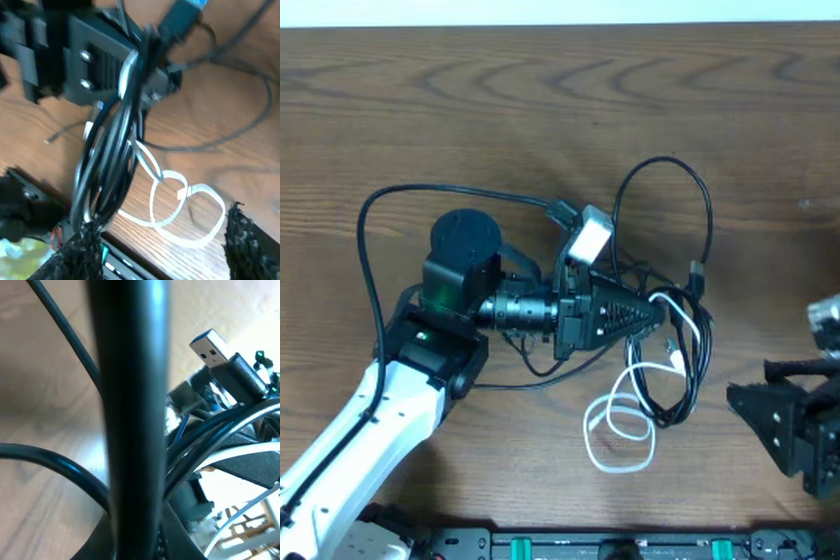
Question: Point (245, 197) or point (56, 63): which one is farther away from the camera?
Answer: point (245, 197)

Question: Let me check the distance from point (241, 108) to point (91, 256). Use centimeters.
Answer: 38.1

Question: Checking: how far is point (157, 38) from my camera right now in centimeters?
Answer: 15.9

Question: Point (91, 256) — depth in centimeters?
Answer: 9.0

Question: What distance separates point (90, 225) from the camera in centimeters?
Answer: 9.2

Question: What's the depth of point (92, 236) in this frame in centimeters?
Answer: 9.1

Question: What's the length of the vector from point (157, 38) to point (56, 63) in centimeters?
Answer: 8.0

